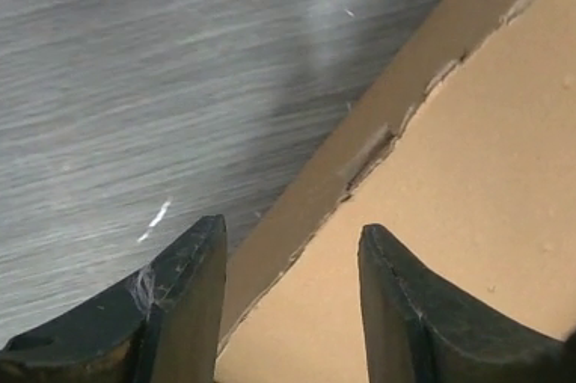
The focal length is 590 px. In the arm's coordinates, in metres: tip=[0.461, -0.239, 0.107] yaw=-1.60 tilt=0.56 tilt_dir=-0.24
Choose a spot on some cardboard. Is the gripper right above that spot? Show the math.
Cardboard: at (563, 142)
Going straight down, the gripper lands at: (260, 126)
Gap right in the image ≈ 0.127 m
Gap up in the image ≈ -0.010 m
Image right, in the arm's axes = (cos(yaw), sin(yaw)) = (cos(-1.60), sin(-1.60)) = (-0.029, -1.000)
Image up, in the arm's axes = (-sin(yaw), cos(yaw)) = (1.000, -0.029)
Move = gap right × image right + gap up × image up = 0.127 × (-0.029, -1.000) + (-0.010) × (1.000, -0.029) = (-0.014, -0.127) m
New position = tip + move = (0.461, -0.239) + (-0.014, -0.127) = (0.447, -0.366) m
Distance to move = √((-0.014)² + (-0.127)²) = 0.128 m
Lined up (within 0.02 m)? 0.128 ≥ 0.02, so no
